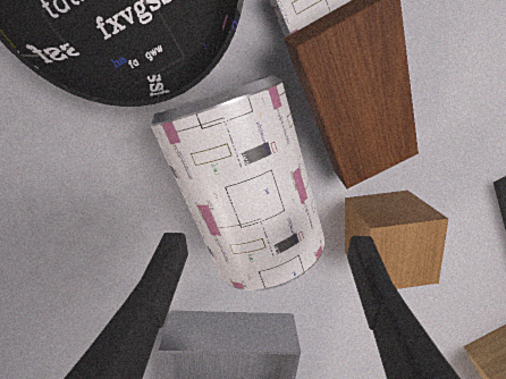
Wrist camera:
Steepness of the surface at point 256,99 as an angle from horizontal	34°
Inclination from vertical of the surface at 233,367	90°
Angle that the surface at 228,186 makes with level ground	7°
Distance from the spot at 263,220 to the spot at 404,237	9.8 cm
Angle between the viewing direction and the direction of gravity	21°
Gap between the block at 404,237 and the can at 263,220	2.7 cm
